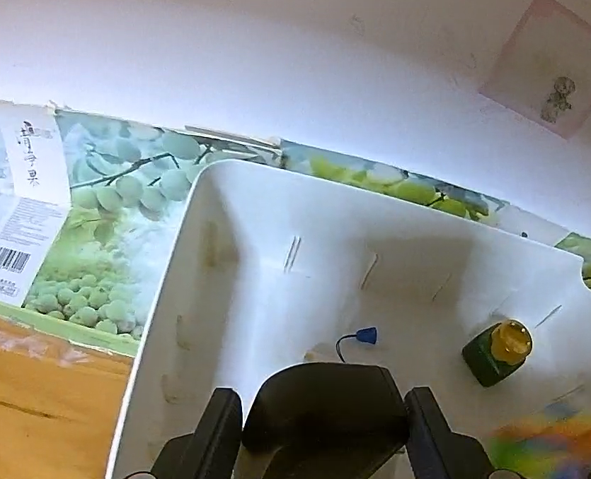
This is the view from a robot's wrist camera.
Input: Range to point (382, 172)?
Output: 268 mm.
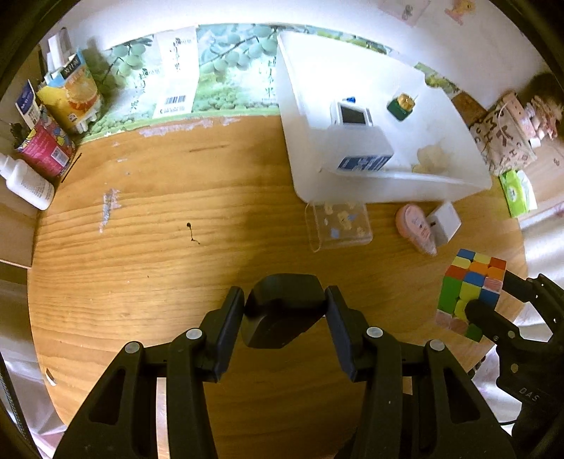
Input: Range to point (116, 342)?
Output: 159 mm.
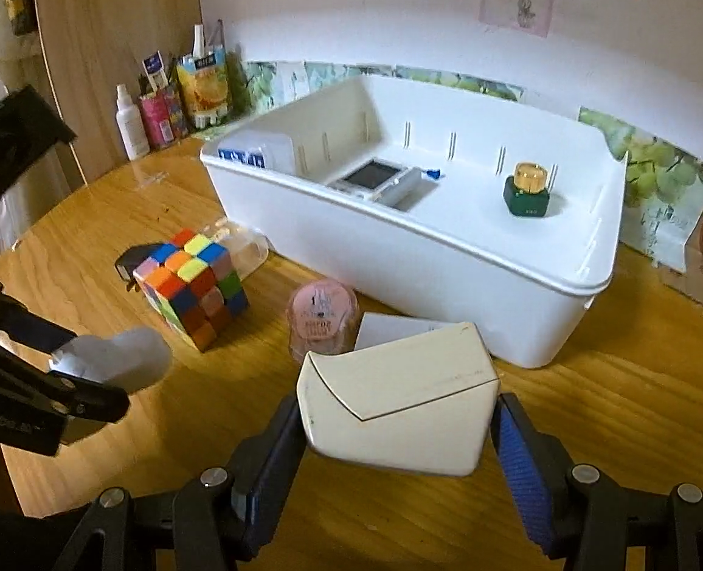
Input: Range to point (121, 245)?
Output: 359 mm.
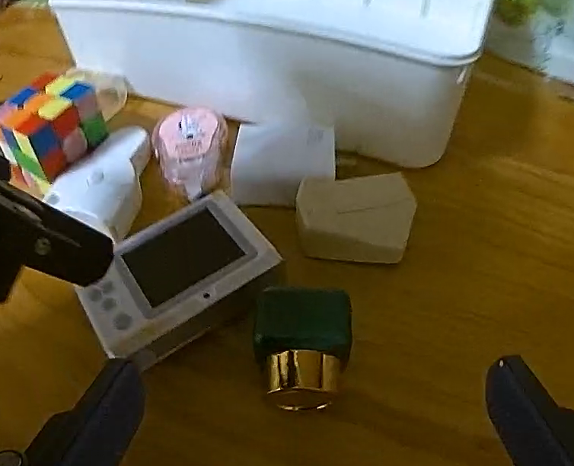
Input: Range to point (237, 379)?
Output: 197 mm.
